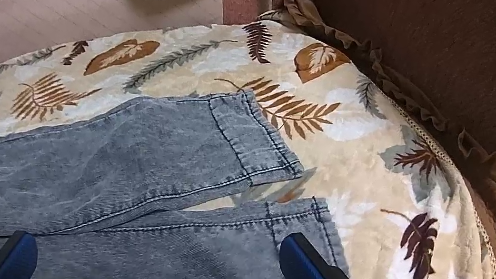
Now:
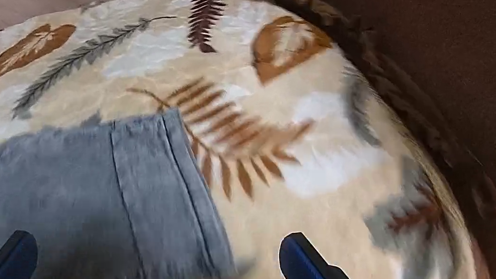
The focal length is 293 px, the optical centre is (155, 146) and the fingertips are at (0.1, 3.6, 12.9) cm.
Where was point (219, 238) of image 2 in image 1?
[292, 154]
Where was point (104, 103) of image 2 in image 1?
[199, 86]
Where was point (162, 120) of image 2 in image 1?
[244, 94]
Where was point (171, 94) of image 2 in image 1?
[244, 84]
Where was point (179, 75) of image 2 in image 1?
[248, 74]
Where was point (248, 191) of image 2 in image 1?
[302, 136]
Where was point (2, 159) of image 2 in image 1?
[127, 111]
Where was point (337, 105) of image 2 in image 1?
[355, 96]
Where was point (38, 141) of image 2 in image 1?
[158, 101]
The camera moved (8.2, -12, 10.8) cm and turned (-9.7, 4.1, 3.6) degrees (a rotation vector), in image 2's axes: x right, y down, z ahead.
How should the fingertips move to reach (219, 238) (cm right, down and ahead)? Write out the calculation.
Same point in image 1: (292, 154)
Lens distortion: noticeable, but triangulation still works here
Without the rotation = (292, 154) rotated by (9.7, -4.1, -3.6) degrees = (267, 97)
Shift in y = 97 - 238 = -141 px
Pixels from centre = 97 - 146 = -49 px
Depth = (focal length * move down - pixels from centre * move ahead) / shift = (293 * (-12) - (-49) * 10.8) / (-141) = (-3516 - (-529.2)) / (-141) = -2986.8 / (-141) = 21.2 cm
Right of the camera: about 4.8 cm
Down from the camera: about 7.0 cm
Offset = (right, down, depth) - fingertips = (4.8, 7.0, 21.2) - (0.1, 3.6, 12.9) = (4.7, 3.4, 8.3) cm
Between the fingers? no
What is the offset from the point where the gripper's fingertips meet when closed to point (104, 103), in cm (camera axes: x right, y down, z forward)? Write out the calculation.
Same point in image 1: (199, 86)
Lens distortion: small
Without the rotation = (199, 86) rotated by (9.7, -4.1, -3.6) degrees = (174, 30)
Shift in y = 30 - 103 = -73 px
Pixels from centre = 30 - 146 = -116 px
Depth = (focal length * move down - pixels from centre * move ahead) / shift = (293 * (-12) - (-116) * 10.8) / (-73) = (-3516 - (-1252.8)) / (-73) = -2263.2 / (-73) = 31.0 cm
Right of the camera: about -5.6 cm
Down from the camera: about -4.7 cm
Offset = (right, down, depth) - fingertips = (-5.6, -4.7, 31.0) - (0.1, 3.6, 12.9) = (-5.7, -8.3, 18.1) cm
Between the fingers? no
